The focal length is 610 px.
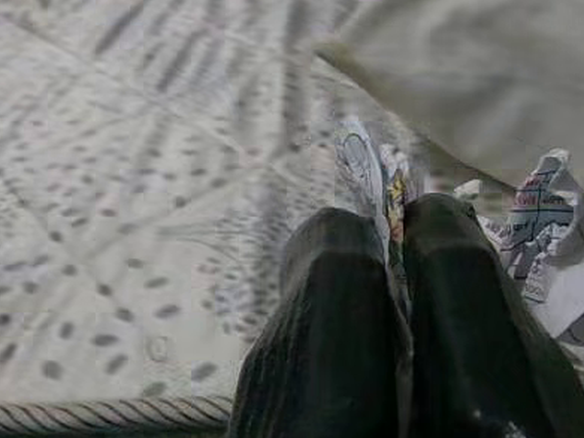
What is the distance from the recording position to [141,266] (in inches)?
10.18

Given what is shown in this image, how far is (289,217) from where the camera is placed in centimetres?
27.6

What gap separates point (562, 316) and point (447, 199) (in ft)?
0.10

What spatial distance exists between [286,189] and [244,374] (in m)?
0.23

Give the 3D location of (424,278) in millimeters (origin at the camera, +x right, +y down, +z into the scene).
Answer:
(15, 7, 70)

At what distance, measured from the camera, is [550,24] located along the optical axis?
0.725 ft

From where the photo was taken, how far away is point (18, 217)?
0.30m

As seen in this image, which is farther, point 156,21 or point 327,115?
point 156,21

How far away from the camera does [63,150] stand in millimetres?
343

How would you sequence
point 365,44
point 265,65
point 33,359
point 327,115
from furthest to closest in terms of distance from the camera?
point 265,65
point 327,115
point 365,44
point 33,359

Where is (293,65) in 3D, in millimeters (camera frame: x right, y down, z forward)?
(1, -106, 416)

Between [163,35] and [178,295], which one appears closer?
[178,295]

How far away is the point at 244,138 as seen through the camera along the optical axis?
0.34 metres

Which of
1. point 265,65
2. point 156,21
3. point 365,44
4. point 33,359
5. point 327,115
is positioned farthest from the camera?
point 156,21

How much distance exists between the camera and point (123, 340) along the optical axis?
0.23m

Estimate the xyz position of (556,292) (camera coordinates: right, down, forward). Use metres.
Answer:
(0.044, 0.012, 0.100)

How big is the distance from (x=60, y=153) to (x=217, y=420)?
201 millimetres

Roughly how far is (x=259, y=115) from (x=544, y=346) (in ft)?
1.01

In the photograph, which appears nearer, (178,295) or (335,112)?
(178,295)

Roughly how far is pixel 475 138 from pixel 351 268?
0.682ft

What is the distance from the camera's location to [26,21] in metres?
0.53

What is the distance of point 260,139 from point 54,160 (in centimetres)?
11.0

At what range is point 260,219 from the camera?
277mm
